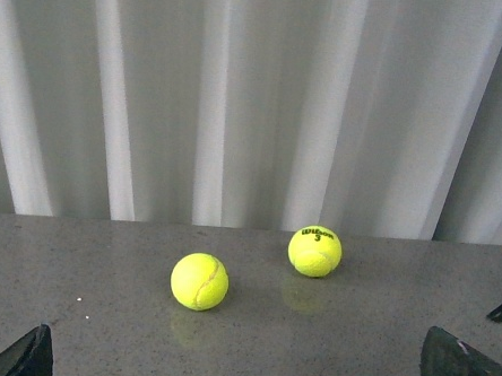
(1) Do you know how wide the lettered ball at 313,248 is?
Solution: 0.068 metres.
